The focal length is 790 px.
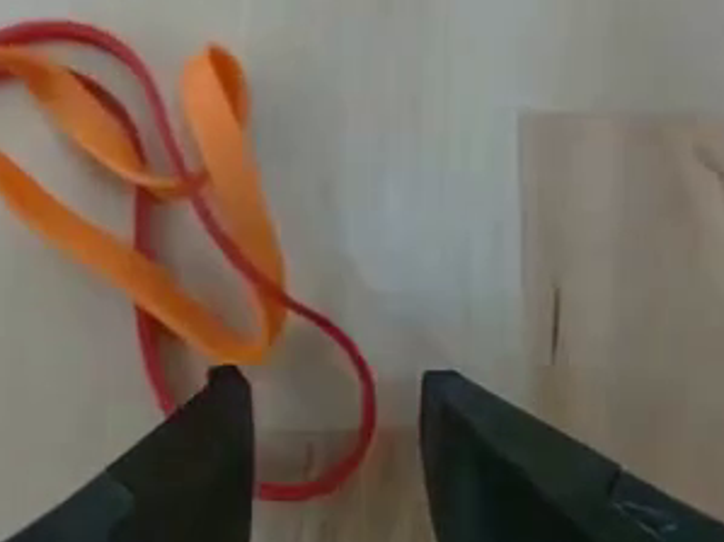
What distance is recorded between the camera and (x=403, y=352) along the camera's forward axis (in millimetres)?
122

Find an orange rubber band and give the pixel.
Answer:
(122, 187)

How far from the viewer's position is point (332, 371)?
0.395ft

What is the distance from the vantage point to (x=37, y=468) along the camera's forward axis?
0.367ft

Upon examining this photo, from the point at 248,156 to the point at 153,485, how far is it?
0.057 m

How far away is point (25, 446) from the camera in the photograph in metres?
0.112

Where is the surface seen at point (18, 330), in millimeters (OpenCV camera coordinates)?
(-51, 9, 112)

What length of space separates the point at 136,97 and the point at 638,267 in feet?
0.271

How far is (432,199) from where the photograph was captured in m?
0.124

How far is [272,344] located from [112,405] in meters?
0.026

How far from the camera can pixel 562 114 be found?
0.128 meters

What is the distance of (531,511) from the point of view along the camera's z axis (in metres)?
0.074

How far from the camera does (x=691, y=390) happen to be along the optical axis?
13.0cm

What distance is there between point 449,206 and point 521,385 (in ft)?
0.098

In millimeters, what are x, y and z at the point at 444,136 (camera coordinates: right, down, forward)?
(12, -21, 125)
